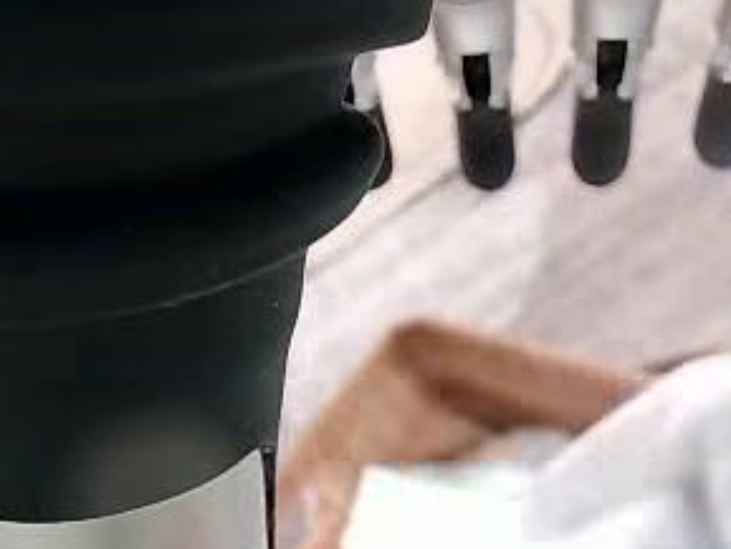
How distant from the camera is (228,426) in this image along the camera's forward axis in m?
0.066

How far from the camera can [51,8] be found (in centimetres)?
4.9

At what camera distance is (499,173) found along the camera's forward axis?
179mm

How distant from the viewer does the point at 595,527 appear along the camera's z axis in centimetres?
30.0

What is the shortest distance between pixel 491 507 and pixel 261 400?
318mm

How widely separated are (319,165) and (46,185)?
0.063 feet

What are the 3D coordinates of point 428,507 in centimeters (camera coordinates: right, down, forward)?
(3.1, 11.4, 38.3)

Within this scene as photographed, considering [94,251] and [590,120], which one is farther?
[590,120]

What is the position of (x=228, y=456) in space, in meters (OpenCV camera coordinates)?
(-0.011, 0.015, 0.067)

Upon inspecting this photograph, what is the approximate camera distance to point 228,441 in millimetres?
66

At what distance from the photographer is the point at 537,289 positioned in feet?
2.419

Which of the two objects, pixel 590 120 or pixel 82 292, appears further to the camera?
pixel 590 120

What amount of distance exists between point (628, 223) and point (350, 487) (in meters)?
0.446

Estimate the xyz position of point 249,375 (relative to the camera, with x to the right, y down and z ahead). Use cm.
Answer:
(-0.9, 0.8, 6.6)

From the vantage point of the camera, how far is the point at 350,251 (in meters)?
0.914

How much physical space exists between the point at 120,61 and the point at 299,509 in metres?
0.374

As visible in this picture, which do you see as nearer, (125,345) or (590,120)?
(125,345)

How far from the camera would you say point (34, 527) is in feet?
0.207

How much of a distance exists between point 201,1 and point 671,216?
2.395 ft

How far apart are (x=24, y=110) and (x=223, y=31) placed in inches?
0.49

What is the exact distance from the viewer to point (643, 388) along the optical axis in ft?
1.112
